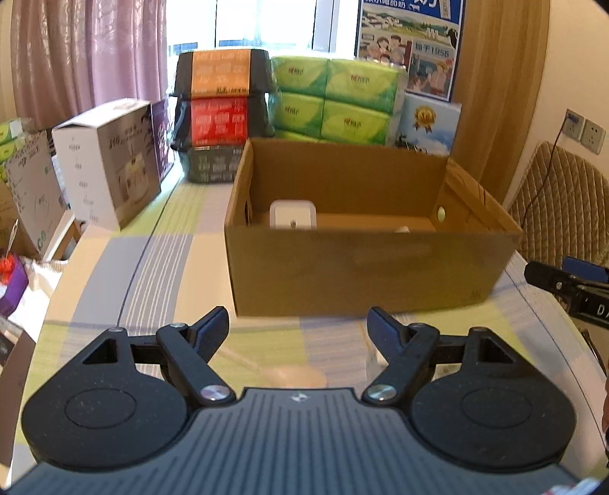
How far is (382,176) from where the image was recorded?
435 millimetres

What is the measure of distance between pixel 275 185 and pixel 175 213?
17.8 cm

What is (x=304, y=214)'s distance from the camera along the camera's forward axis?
0.388 metres

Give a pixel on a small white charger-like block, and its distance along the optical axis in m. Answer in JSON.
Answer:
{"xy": [292, 214], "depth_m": 0.391}

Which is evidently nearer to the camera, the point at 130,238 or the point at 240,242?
the point at 240,242

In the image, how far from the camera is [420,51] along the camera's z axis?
0.441 m

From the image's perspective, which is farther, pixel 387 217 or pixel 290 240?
pixel 387 217

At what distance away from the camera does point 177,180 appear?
532 mm

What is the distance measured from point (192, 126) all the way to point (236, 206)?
0.281 meters

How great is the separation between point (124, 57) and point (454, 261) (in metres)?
1.511

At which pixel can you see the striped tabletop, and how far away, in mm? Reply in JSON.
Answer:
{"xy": [160, 251], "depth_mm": 374}

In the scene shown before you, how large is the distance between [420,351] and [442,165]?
1.402ft

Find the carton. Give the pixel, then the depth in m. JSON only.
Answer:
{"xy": [365, 266], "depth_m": 0.262}

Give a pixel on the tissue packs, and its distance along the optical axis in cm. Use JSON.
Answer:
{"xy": [335, 106], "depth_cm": 48.0}

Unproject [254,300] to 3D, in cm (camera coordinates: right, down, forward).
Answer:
(-4.8, 6.0, 28.8)

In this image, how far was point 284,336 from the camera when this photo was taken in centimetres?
29.3

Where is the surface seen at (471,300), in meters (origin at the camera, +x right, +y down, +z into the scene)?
(0.226, 0.077, 0.322)

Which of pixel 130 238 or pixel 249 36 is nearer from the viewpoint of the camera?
pixel 130 238

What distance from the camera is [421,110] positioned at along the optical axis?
497 mm

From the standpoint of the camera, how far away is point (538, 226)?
67.9cm

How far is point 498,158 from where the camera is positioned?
73.9 centimetres
